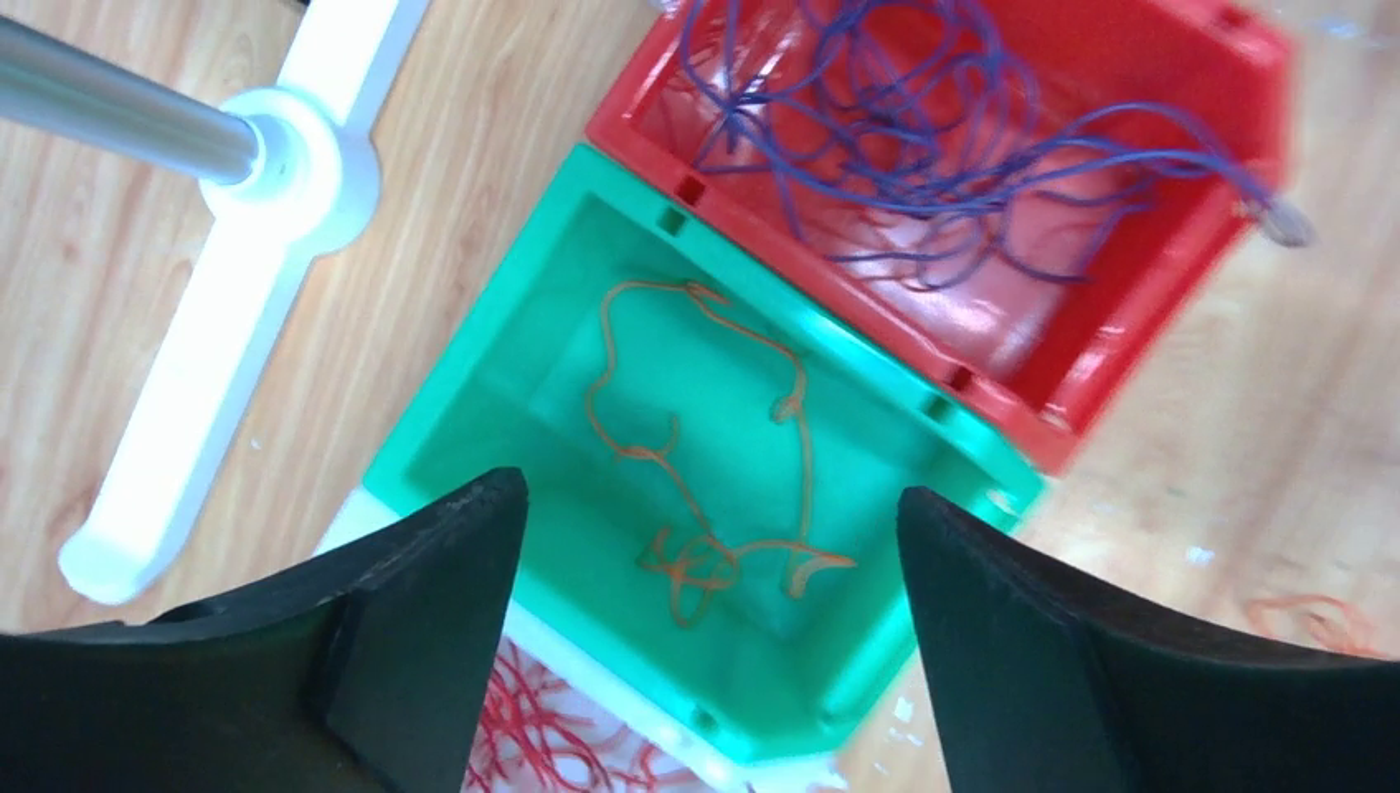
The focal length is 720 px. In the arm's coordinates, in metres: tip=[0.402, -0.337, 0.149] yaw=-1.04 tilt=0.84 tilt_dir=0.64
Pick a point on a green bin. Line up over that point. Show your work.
Green bin: at (496, 347)
Spot straight below the gripper: (754, 439)
Offset right in the image ~ -0.070 m
Offset up in the image ~ 0.032 m
Image right, in the arm's axes = (cos(yaw), sin(yaw)) = (cos(-1.04), sin(-1.04)) = (0.506, -0.862)
Image up, in the arm's axes = (-sin(yaw), cos(yaw)) = (0.862, 0.506)
Move = offset right * image right + offset up * image up = -0.070 * (0.506, -0.862) + 0.032 * (0.862, 0.506) = (-0.008, 0.077) m
Target = tip + move = (0.402, -0.337) + (-0.008, 0.077) = (0.394, -0.260) m
Length of the move = sqrt((-0.008)**2 + 0.077**2) = 0.077 m
Lined up already (within 0.02 m)? 0.077 >= 0.02, so no
